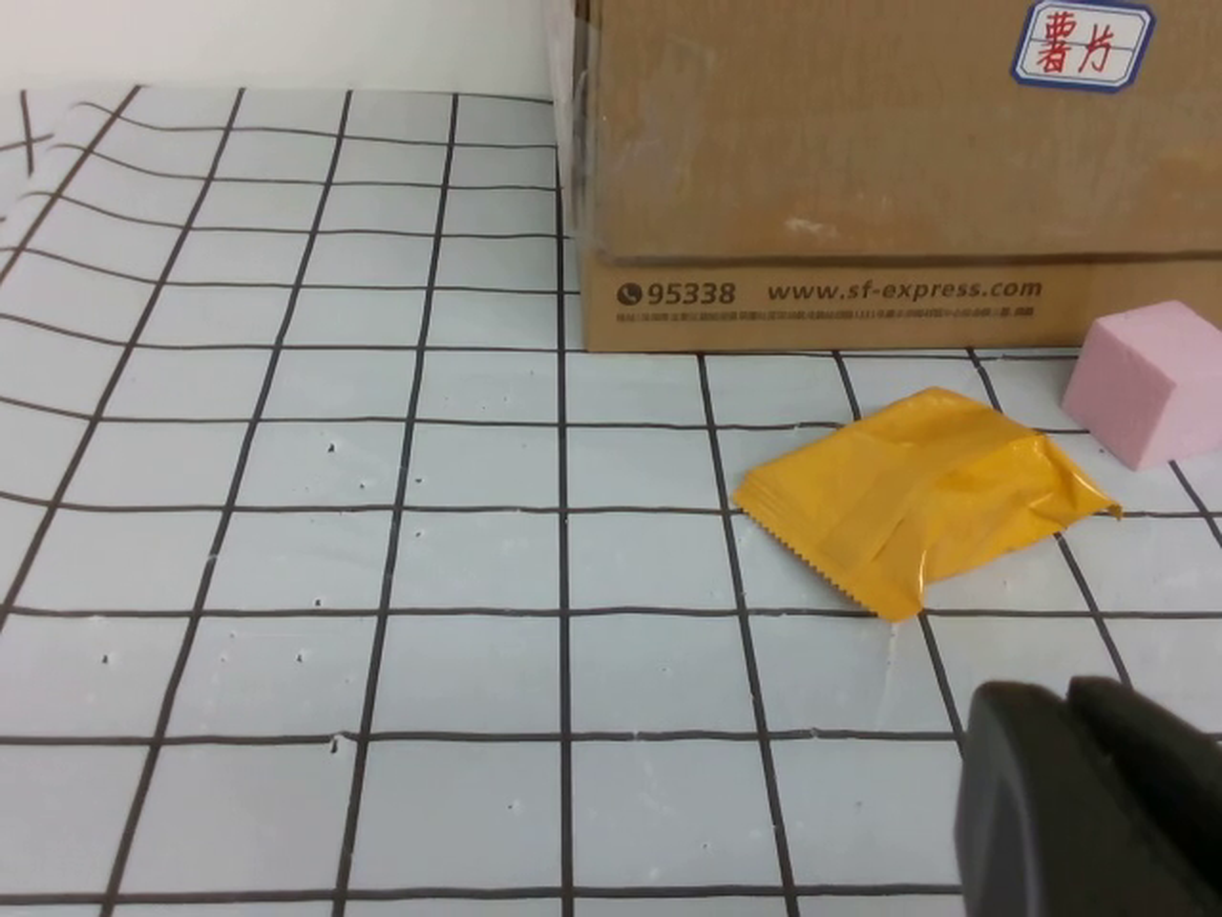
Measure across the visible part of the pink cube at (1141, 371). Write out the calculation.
Actual span ~ 5.1 cm
Endpoints: (1141, 308), (1141, 469)
Apparent span = 469 - 308 = 161 px
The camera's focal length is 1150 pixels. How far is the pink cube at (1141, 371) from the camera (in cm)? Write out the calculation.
Distance from the camera = focal length * actual span / apparent span = 1150 * 5.1 / 161 = 36.4 cm
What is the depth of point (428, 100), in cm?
54.1
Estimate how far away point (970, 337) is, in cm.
40.0
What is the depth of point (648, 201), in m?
0.35
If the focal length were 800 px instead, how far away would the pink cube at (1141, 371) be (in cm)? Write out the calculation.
Distance from the camera = focal length * actual span / apparent span = 800 * 5.1 / 161 = 25.3 cm
